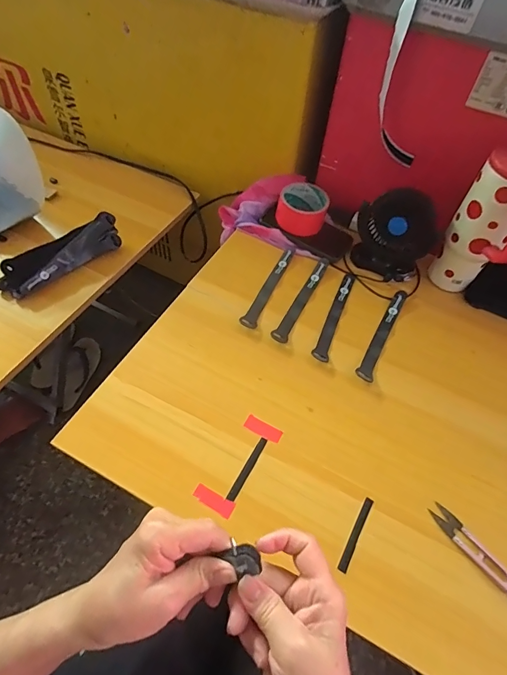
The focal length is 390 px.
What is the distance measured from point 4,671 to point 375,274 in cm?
64.9

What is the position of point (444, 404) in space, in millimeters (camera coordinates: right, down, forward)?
(258, 91, 522)

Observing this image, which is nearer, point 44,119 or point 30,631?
point 30,631

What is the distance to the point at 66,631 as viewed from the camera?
268mm

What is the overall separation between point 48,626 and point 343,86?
28.97 inches

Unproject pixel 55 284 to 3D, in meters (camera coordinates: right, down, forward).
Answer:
(-0.344, -0.091, 0.671)

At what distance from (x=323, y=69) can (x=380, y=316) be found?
407mm

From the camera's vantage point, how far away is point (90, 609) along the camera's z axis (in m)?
0.266

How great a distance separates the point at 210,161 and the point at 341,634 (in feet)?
3.018

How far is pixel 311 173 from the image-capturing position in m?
0.745

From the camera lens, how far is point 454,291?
0.650 metres

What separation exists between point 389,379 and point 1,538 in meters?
0.945

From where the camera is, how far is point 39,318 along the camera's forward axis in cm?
70.4

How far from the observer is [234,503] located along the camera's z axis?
44.3cm

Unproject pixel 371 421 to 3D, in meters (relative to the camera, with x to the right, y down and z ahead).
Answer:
(0.155, 0.111, 0.512)

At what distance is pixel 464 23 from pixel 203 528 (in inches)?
24.55

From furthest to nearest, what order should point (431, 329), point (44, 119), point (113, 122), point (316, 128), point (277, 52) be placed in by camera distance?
point (44, 119) → point (113, 122) → point (277, 52) → point (316, 128) → point (431, 329)

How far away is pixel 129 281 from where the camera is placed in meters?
1.233

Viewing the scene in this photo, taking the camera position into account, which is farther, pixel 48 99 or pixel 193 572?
pixel 48 99

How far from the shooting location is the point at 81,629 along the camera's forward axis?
10.50 inches

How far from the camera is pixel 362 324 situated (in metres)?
0.604

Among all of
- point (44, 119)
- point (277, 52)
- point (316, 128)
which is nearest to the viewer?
point (316, 128)
